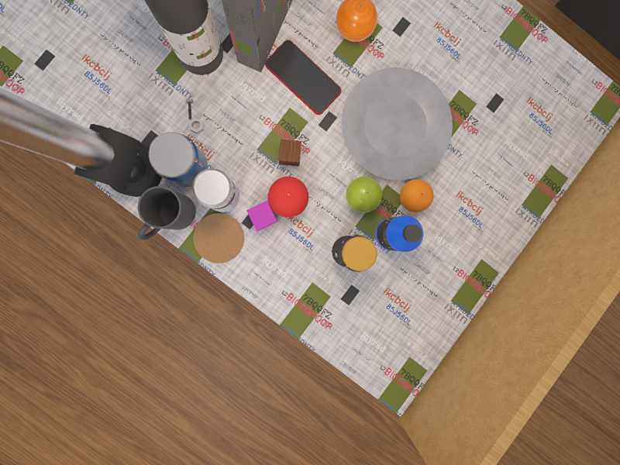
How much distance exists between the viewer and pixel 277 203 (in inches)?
28.10

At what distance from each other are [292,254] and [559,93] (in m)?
0.662

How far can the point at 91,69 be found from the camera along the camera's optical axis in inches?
29.87

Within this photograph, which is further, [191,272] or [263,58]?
[191,272]

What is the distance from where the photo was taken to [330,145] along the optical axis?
78.9cm

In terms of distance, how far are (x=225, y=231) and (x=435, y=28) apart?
60.4 cm

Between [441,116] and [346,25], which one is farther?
[441,116]

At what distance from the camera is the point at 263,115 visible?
78.0cm

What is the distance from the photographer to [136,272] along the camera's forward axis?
154.1 cm

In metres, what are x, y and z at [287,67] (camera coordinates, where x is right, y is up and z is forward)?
(-0.044, 0.330, 0.777)

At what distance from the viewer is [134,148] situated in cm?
63.5

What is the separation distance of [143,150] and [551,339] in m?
0.765

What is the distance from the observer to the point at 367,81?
782mm

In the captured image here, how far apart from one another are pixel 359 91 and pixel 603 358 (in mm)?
1680

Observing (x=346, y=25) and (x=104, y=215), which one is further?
(x=104, y=215)

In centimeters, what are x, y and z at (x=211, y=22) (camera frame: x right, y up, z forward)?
(-16.6, 35.5, 65.4)

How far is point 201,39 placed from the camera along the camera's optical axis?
65.0 centimetres
